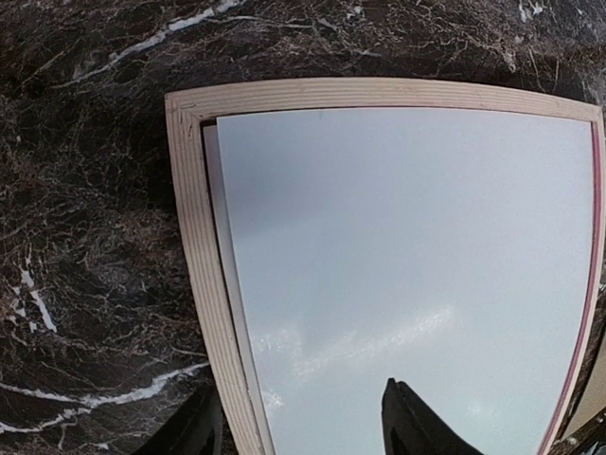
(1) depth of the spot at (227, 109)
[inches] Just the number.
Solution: 5.1
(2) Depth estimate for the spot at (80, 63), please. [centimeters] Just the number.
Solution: 12.7
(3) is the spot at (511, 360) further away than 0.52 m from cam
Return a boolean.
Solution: False
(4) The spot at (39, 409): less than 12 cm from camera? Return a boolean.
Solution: False
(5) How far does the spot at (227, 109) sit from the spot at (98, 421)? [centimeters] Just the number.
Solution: 19.9
